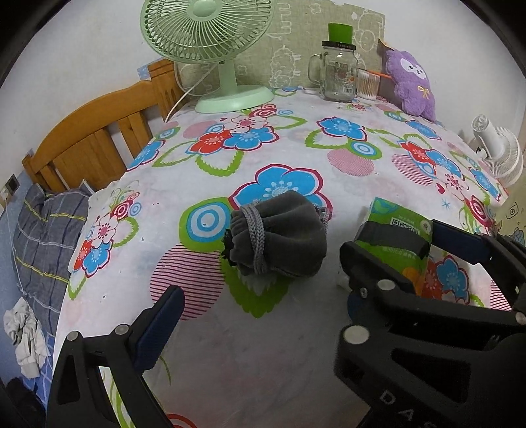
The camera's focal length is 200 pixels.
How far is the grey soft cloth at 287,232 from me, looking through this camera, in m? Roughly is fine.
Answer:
About 0.11 m.
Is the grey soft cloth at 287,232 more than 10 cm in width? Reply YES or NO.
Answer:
NO.
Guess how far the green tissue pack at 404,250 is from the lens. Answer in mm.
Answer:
About 99 mm.
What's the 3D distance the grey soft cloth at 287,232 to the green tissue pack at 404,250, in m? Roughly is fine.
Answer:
About 0.07 m.
